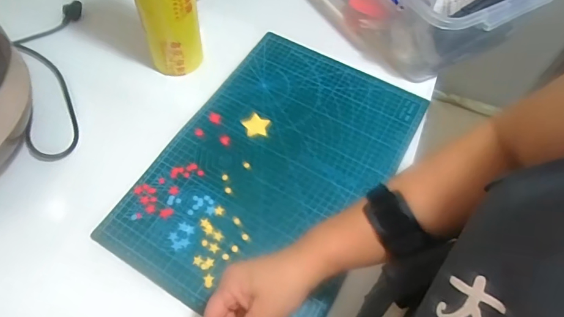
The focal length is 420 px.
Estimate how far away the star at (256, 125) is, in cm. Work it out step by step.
Edges: (241, 123), (271, 123)
True size ≈ 4.6 cm
Apparent size = 271 - 241 = 30 px
Distance = focal length × true size / apparent size = 420 × 4.6 / 30 = 64.4 cm
